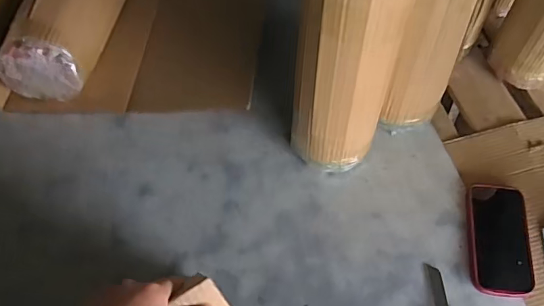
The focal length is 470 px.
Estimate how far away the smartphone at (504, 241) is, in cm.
65.1
